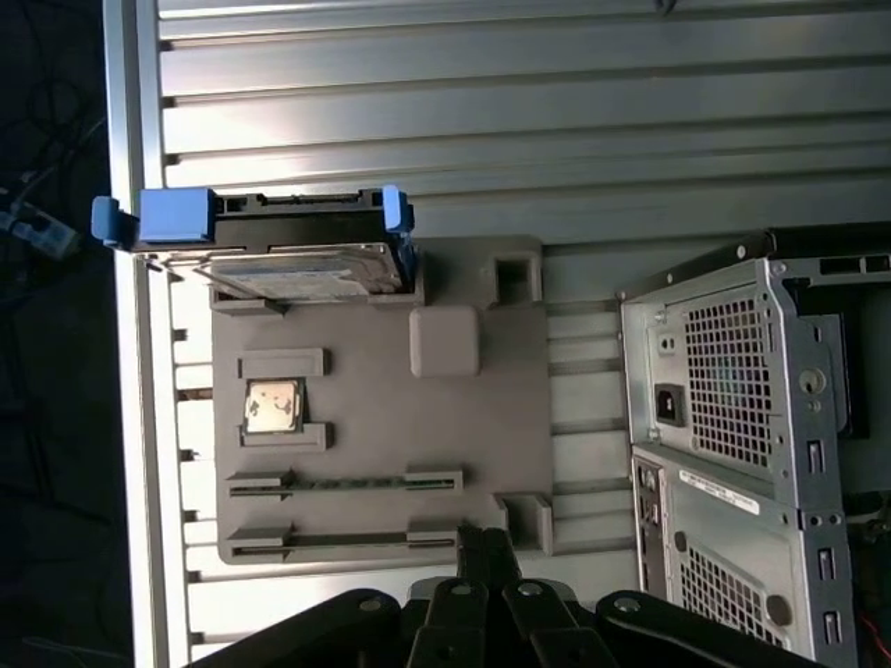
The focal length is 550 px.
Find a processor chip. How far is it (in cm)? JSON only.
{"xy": [273, 407], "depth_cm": 34.7}
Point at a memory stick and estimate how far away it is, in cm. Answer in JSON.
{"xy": [347, 483], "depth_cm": 34.5}
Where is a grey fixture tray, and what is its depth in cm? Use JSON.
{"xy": [475, 418], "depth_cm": 36.0}
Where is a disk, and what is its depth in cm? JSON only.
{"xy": [279, 249], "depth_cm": 21.4}
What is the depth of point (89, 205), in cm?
116.9
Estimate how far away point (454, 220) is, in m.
0.37
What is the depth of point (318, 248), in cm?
21.6
